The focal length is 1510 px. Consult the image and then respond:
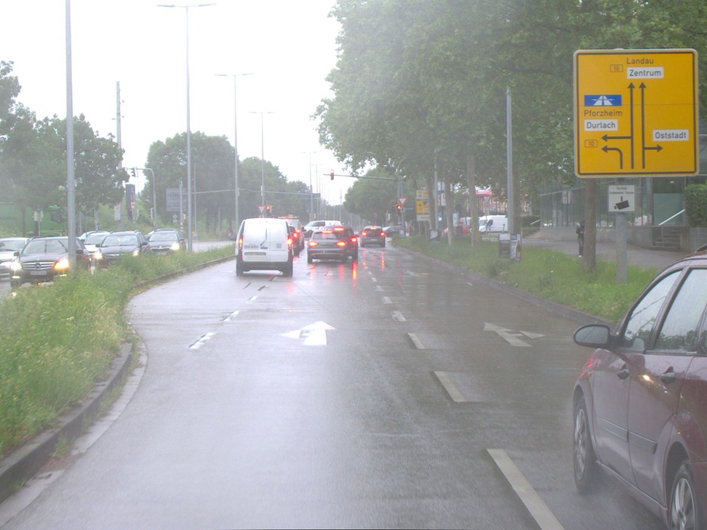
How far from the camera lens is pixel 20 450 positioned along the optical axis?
31.3ft

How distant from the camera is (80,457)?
1028 cm

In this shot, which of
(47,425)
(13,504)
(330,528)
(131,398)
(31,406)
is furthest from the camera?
(131,398)

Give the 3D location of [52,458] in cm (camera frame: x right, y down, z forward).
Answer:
(-194, 124, 973)

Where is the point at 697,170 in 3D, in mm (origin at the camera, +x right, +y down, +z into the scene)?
(7220, -1973, 31900)

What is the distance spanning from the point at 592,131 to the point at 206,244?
30.1m

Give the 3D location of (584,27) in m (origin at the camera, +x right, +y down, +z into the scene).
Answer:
(4.86, -4.96, 31.84)

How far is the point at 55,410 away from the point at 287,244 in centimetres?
3515

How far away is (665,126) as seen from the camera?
31904mm

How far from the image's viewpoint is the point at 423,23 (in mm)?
40793

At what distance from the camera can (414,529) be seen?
26.3 feet

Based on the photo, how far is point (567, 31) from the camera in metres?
38.2

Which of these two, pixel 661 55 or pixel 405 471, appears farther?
pixel 661 55

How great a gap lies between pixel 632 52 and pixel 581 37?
1.11 meters

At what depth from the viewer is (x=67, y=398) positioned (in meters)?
11.4

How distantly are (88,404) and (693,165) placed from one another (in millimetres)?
22422

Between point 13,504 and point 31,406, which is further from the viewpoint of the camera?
point 31,406

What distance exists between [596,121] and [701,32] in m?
4.78

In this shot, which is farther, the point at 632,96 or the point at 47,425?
the point at 632,96

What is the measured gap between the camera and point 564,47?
31980mm

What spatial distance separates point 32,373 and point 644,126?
22667mm

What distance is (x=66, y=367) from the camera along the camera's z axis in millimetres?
11537

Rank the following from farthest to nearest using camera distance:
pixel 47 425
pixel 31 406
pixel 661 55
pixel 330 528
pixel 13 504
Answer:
1. pixel 661 55
2. pixel 47 425
3. pixel 31 406
4. pixel 13 504
5. pixel 330 528
